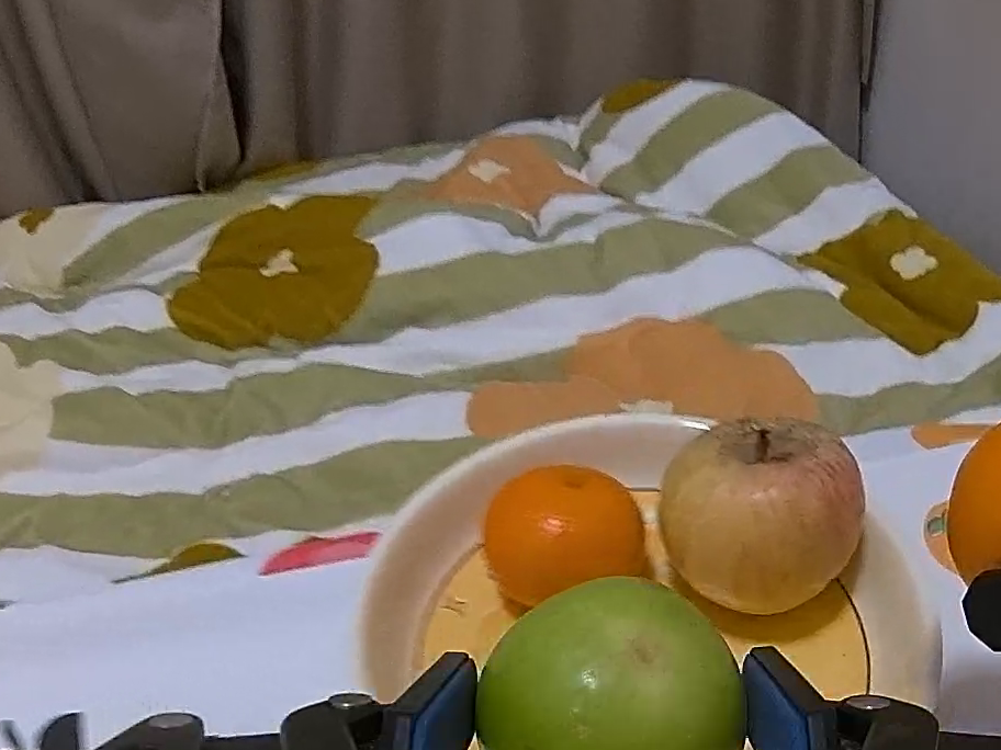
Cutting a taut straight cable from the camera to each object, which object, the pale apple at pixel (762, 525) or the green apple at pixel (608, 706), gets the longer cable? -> the pale apple
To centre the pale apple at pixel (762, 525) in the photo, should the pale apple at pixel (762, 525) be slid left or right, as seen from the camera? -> left
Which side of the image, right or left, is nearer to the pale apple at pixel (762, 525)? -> right
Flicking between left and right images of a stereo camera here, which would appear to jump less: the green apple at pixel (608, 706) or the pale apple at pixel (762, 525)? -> the pale apple
